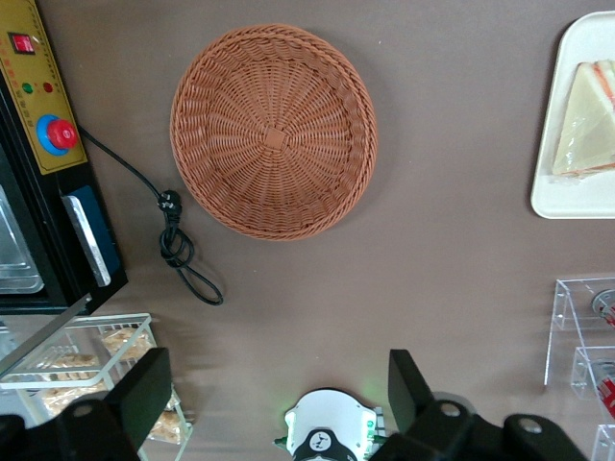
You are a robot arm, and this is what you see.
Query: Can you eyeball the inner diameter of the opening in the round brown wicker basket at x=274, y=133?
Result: ~27.3 centimeters.
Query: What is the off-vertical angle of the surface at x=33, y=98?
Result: ~0°.
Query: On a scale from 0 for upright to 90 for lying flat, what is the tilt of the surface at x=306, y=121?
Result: ~87°.
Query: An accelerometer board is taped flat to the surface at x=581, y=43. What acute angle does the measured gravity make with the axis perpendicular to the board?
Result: ~1°.
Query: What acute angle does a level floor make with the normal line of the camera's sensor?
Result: ~66°.
